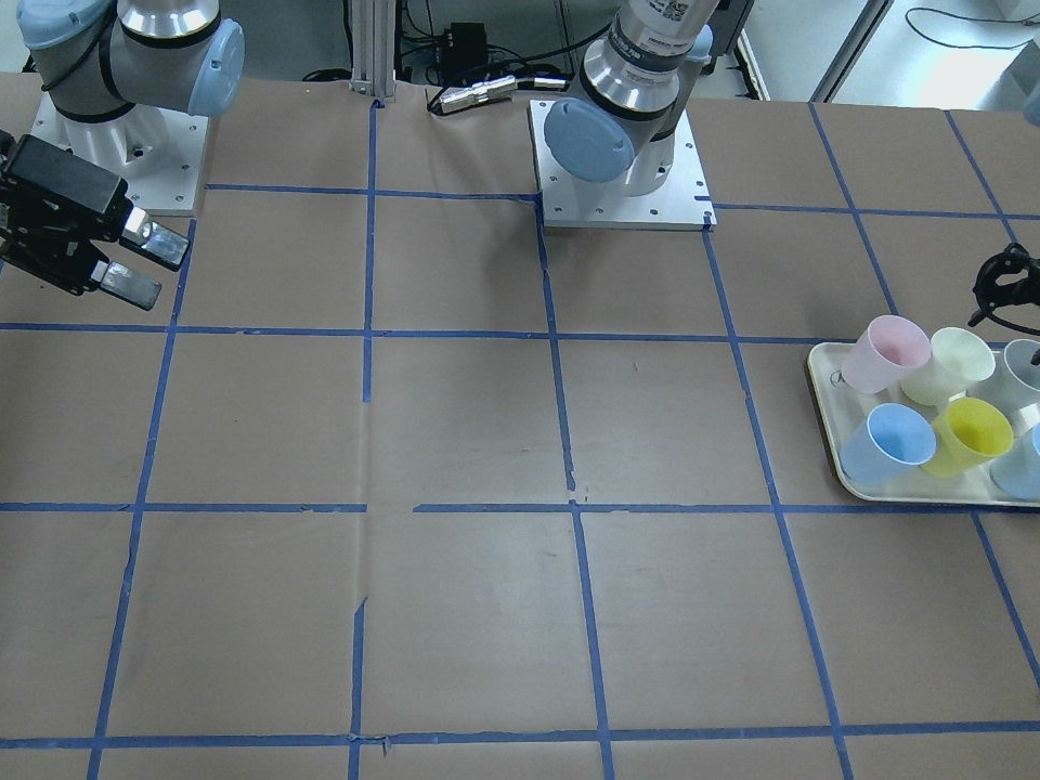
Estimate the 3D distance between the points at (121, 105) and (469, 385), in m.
0.590
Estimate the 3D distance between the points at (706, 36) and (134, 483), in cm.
87.6
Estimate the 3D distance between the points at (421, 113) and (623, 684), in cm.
86.0
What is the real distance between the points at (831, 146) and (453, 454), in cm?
81.4
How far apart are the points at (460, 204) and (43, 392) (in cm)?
60.5
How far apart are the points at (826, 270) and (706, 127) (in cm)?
30.8
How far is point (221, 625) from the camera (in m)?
0.781
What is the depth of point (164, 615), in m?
0.784
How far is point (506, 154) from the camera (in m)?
1.145
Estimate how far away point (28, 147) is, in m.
0.413
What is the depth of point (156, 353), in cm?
94.3
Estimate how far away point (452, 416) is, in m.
0.911
